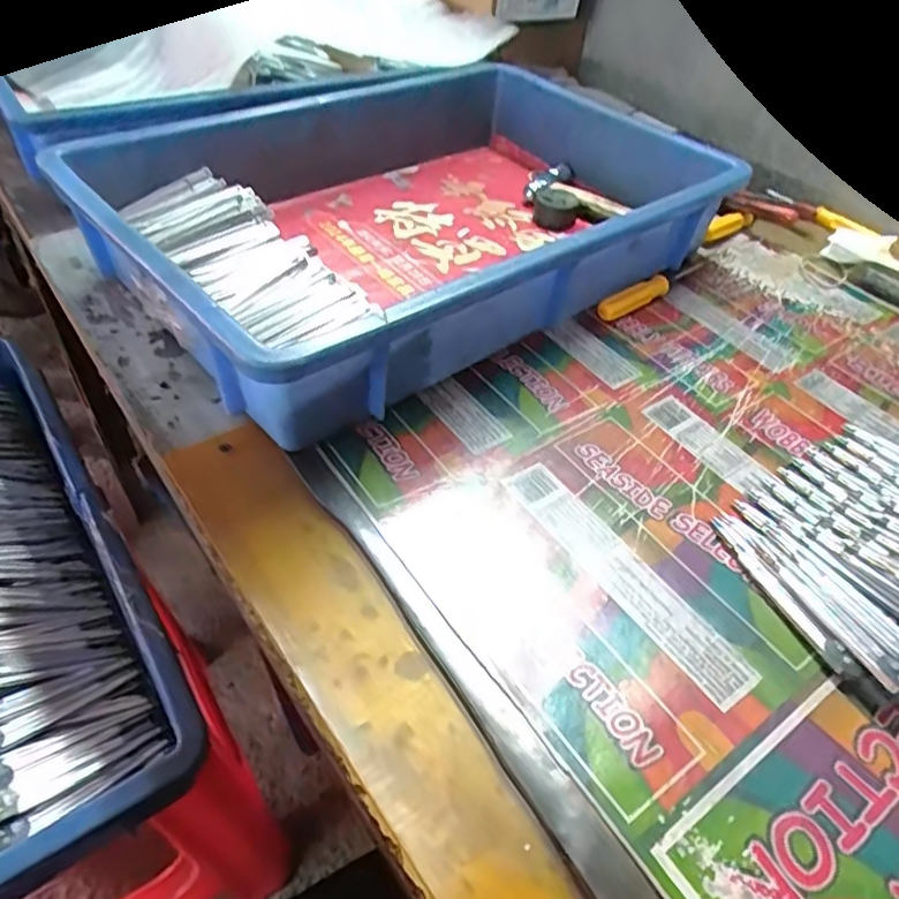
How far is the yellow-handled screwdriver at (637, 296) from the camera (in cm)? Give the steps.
Edge pixels: (598, 316), (669, 280)
Real size across the line of sight ~ 6.2 cm
Apparent size = sqrt((669 - 598)**2 + (316 - 280)**2) = 80 px
Focal length ~ 660 px
Distance = focal length * real size / apparent size = 660 * 6.2 / 80 = 51.1 cm
